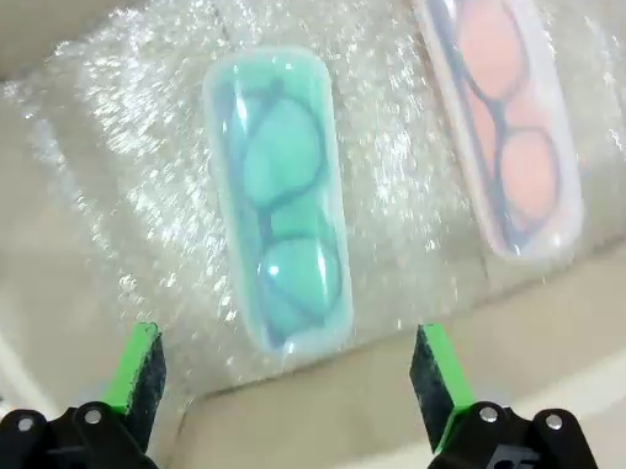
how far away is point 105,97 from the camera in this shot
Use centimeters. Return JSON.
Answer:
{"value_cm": 22.4}
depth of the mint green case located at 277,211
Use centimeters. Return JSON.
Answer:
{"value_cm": 21.9}
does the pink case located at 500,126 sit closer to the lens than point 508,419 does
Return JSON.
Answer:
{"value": false}
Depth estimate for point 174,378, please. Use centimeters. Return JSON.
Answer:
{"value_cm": 28.5}
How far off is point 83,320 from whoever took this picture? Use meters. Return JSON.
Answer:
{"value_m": 0.220}
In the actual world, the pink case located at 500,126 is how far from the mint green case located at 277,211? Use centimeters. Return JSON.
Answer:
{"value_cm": 12.0}
